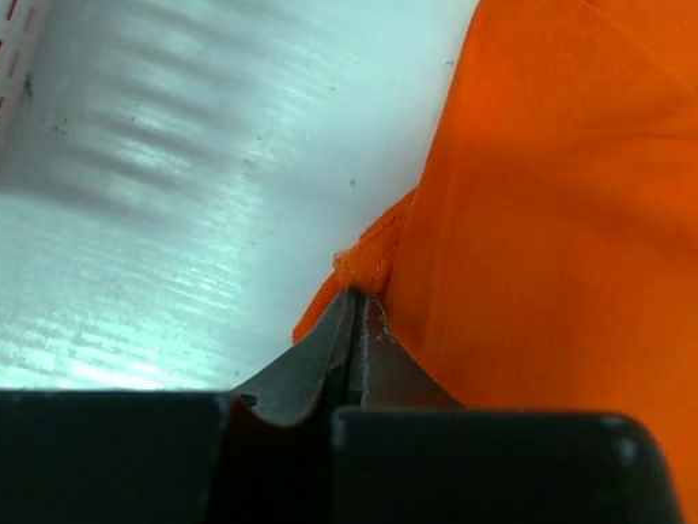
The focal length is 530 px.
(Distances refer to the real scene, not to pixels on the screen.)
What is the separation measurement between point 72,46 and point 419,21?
9.3 cm

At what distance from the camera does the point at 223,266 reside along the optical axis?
0.150 m

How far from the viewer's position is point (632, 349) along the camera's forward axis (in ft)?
0.522

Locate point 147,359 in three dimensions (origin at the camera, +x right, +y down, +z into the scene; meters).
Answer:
(-0.056, 0.027, 0.151)

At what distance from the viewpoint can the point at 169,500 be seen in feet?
0.104

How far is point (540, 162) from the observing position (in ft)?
0.496

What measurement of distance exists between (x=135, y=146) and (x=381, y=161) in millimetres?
67

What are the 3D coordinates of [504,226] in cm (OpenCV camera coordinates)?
(4.5, -1.0, 15.3)

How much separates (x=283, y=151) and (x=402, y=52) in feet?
0.143

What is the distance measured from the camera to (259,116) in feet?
0.480

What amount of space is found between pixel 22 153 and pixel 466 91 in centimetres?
12.1

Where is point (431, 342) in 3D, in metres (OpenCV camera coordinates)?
(0.024, 0.023, 0.156)

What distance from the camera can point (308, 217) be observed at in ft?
0.494

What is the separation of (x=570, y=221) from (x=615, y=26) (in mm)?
58

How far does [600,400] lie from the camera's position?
0.160 m

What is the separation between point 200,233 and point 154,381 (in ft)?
0.143

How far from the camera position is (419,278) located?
15.4 cm

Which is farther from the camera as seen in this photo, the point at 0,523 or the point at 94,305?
the point at 94,305

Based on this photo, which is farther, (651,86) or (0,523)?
(651,86)

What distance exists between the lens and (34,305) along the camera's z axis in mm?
147

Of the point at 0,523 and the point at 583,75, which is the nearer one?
the point at 0,523
